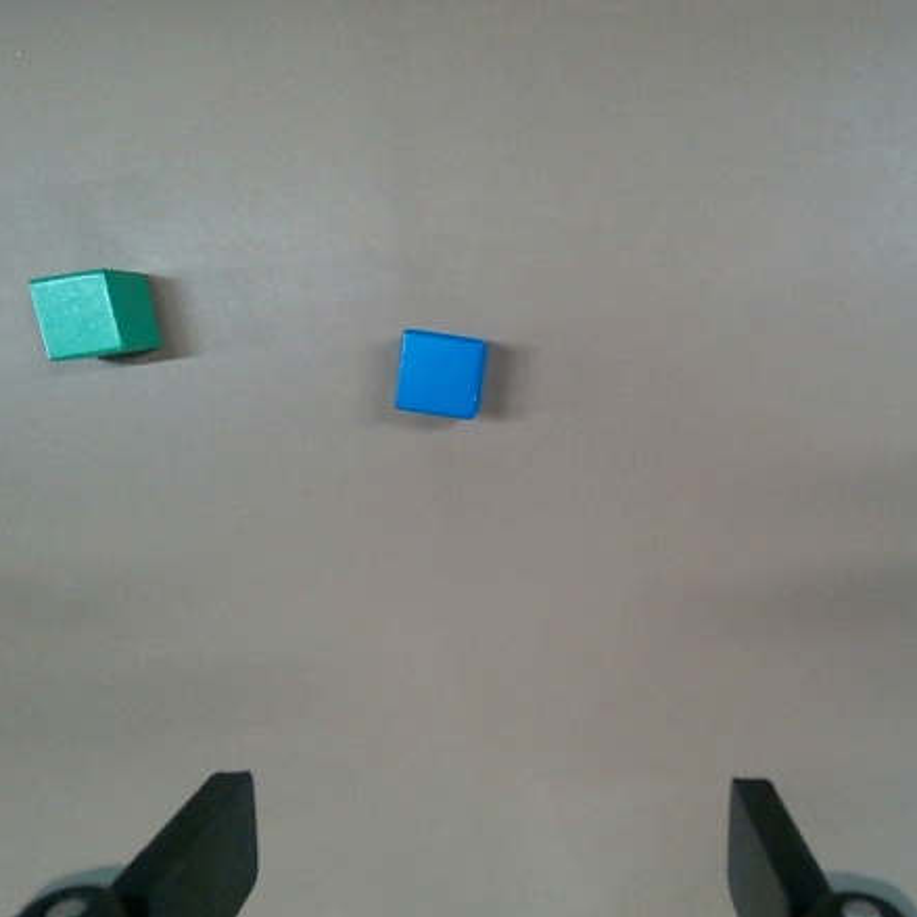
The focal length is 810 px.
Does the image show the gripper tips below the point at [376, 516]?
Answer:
Yes.
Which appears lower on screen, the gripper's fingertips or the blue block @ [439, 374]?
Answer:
The gripper's fingertips are lower in the frame.
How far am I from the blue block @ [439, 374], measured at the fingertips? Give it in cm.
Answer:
Around 36.7 cm, I'd say.
